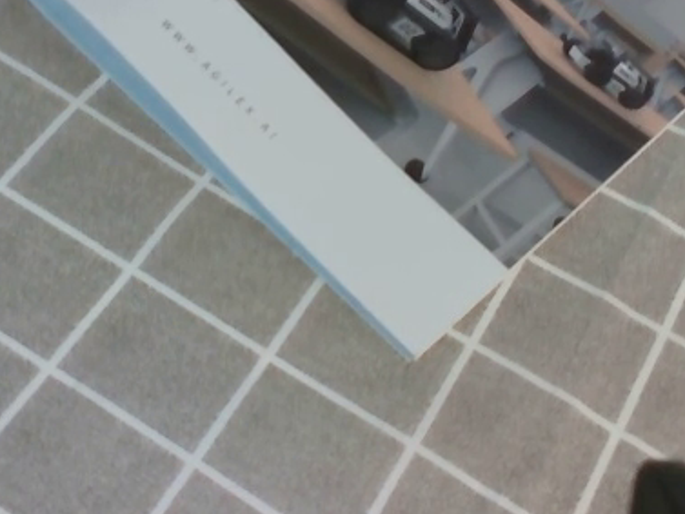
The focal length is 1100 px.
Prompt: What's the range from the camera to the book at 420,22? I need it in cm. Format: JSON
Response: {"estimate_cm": 38.7}

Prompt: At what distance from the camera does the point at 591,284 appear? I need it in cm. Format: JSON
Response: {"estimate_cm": 35.6}

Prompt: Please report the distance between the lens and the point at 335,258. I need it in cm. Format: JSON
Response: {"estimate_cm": 33.7}

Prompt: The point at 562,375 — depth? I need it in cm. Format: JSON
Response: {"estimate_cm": 33.7}

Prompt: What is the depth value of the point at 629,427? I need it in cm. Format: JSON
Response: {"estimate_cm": 33.4}

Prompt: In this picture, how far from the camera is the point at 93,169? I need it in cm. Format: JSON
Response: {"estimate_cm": 33.4}

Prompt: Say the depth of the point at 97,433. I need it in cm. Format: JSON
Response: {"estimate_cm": 29.6}

